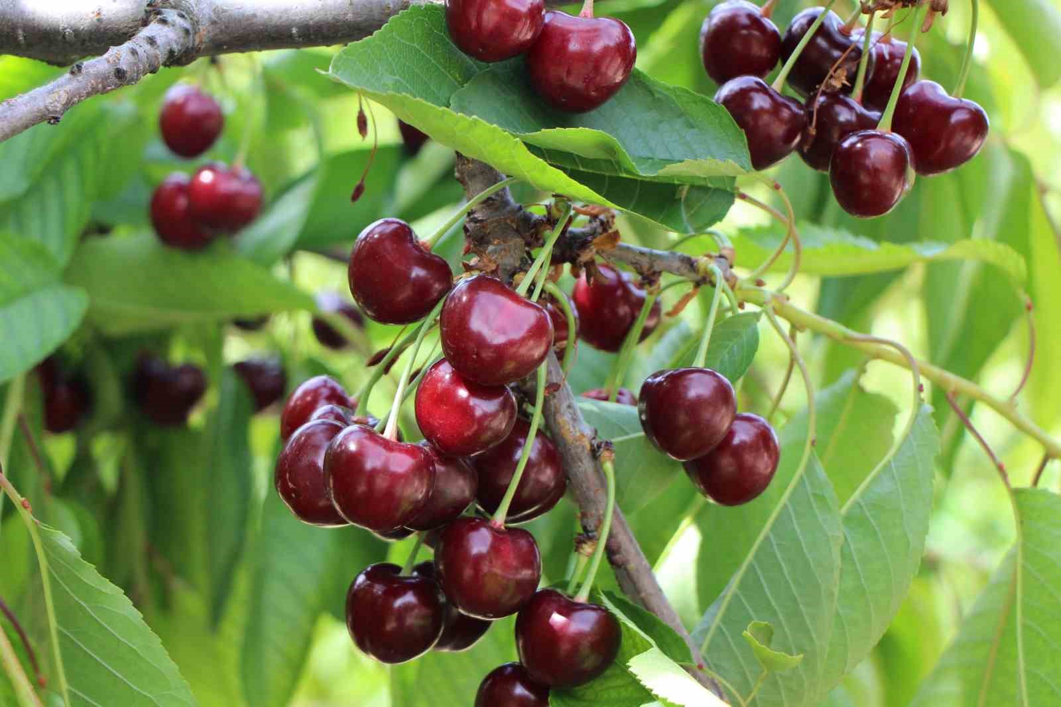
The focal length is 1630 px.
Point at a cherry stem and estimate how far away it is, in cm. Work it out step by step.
Location: (526, 448)
Edges: (499, 526), (546, 363)
Span in pixels = sqrt((546 - 499)**2 + (526 - 363)**2) = 170 px
Real span ~ 3.7 cm
Depth = focal length * real span / span in pixels = 1630 * 3.7 / 170 = 35.5 cm
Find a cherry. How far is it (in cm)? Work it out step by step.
Location: (493, 331)
Edges: (445, 302), (541, 361)
Span in pixels = sqrt((541 - 445)**2 + (361 - 302)**2) = 113 px
Real span ~ 2.3 cm
Depth = focal length * real span / span in pixels = 1630 * 2.3 / 113 = 33.2 cm
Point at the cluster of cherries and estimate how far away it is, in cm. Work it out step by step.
Location: (208, 184)
Edges: (187, 84), (208, 243)
Span in pixels = sqrt((208 - 187)**2 + (243 - 84)**2) = 160 px
Real span ~ 5.4 cm
Depth = focal length * real span / span in pixels = 1630 * 5.4 / 160 = 55.0 cm
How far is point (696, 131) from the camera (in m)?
0.367
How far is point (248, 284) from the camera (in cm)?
53.5
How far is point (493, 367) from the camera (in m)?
0.331
